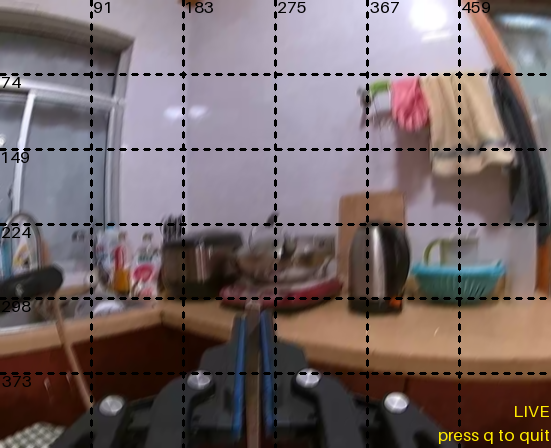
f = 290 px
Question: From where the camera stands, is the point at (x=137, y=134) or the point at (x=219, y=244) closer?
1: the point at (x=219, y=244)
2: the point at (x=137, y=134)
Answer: 1

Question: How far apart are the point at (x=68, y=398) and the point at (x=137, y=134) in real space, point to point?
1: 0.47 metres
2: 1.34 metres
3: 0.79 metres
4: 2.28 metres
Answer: 2

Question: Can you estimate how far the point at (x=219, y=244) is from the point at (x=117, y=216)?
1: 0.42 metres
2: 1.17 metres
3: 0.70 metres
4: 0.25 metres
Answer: 3

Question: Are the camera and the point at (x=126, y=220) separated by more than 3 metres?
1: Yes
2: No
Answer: 2

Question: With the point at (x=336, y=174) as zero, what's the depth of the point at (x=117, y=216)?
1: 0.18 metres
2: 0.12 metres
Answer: 1

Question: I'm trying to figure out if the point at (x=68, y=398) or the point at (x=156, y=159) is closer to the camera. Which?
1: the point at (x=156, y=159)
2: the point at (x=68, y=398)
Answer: 2

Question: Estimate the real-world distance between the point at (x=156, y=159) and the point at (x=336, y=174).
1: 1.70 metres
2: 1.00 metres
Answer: 2

